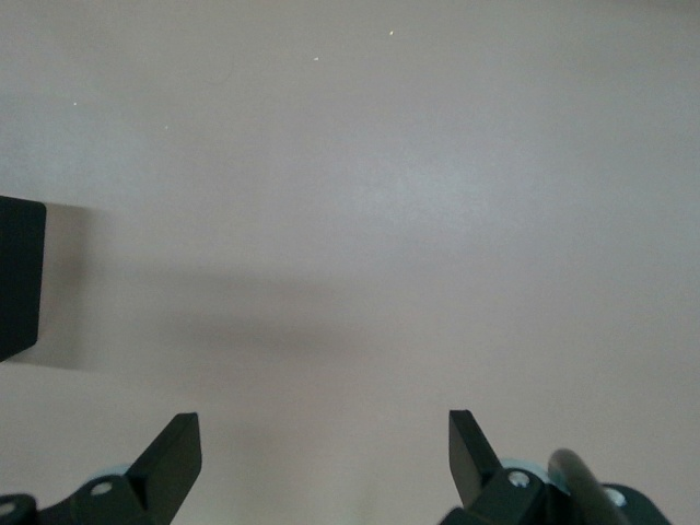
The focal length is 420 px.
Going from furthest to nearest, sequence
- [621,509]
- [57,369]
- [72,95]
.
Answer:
1. [57,369]
2. [72,95]
3. [621,509]

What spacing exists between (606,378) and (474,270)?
0.266m

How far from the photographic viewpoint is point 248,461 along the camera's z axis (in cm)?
66.2

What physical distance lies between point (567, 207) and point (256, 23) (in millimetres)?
522

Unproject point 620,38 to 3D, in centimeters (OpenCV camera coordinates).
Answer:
(37.9, -31.9, 59.3)

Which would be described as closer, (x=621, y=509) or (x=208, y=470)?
(x=621, y=509)

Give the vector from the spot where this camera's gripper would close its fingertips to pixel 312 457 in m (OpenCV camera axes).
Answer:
(-0.053, 0.244, 0.497)

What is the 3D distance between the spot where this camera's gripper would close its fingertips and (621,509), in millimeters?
100

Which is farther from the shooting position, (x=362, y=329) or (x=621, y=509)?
(x=362, y=329)

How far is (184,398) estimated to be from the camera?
2.146ft

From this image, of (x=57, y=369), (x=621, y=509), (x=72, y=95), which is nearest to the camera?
(x=621, y=509)

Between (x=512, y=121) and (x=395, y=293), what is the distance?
0.301m

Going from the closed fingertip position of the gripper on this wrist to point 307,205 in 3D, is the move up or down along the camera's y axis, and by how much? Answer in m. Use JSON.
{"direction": "up", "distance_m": 0.147}

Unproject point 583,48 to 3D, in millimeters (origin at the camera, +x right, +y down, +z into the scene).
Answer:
(328, -307, 596)

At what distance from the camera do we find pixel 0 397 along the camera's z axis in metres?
0.657

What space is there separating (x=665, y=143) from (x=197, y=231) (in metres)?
0.696

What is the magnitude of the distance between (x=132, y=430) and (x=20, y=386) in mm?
187

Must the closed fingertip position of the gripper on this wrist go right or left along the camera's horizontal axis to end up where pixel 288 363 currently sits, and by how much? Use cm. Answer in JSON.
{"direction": "left", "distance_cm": 8.8}

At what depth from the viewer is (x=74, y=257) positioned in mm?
635

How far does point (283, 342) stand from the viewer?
0.643 meters

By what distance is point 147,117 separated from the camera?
0.614m

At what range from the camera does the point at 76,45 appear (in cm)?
60.5

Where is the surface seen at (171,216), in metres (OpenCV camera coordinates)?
(-0.270, -0.072, 0.627)

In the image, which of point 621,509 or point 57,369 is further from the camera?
point 57,369

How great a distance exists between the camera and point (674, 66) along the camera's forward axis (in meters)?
0.596

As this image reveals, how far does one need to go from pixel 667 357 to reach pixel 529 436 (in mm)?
241

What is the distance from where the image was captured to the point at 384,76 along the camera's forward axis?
604 mm
